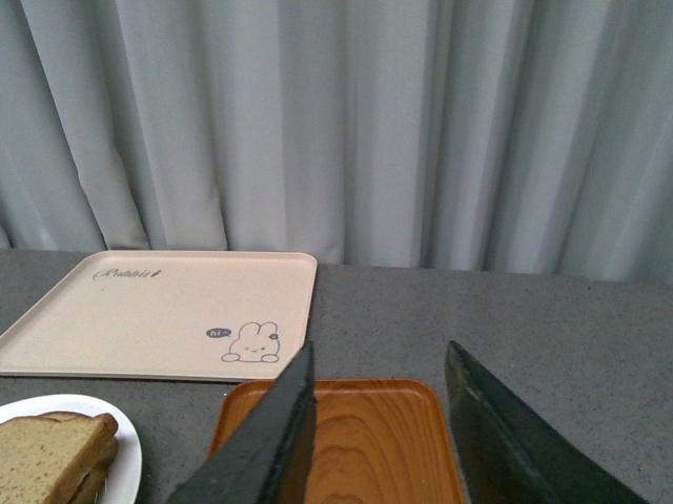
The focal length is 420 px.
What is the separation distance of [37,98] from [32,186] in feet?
0.477

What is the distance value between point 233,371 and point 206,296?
0.163 metres

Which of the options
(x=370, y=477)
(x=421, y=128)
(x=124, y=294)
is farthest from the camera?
(x=124, y=294)

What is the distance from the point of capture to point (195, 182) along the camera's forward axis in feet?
2.041

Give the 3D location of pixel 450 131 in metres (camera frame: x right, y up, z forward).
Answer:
(0.164, 0.181, 0.604)

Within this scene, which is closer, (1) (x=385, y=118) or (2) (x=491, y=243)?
(1) (x=385, y=118)

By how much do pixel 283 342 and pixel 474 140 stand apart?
1.254 ft

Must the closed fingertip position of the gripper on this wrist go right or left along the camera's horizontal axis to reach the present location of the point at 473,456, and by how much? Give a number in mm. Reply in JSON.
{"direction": "right", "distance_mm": 19}

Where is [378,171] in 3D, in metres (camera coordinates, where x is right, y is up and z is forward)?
(0.060, 0.125, 0.611)

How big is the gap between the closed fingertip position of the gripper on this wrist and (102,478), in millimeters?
361

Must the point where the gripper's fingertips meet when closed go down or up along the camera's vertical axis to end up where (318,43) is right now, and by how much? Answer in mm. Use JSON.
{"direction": "up", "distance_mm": 289}

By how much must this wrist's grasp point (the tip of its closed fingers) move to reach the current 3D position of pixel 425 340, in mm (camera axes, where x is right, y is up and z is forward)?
(104, -84, 430)

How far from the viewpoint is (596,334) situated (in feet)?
1.764

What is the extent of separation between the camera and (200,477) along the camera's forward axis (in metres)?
0.061

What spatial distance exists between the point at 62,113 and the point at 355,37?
40.7cm

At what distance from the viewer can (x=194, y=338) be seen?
535 mm

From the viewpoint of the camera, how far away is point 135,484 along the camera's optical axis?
339mm

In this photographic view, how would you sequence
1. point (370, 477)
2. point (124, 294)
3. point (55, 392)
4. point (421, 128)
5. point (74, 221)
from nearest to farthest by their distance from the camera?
point (370, 477)
point (55, 392)
point (421, 128)
point (124, 294)
point (74, 221)

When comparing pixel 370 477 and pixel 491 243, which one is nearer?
pixel 370 477

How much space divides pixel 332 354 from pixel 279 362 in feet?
0.216

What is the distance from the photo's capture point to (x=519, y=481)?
0.066 metres

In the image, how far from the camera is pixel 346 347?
0.523m

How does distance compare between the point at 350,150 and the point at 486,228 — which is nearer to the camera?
the point at 350,150

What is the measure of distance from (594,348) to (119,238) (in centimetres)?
71.4

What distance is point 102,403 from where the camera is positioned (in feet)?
1.318

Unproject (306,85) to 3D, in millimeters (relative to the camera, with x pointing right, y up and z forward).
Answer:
(-40, 223, 542)

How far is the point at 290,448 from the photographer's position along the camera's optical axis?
0.228 ft
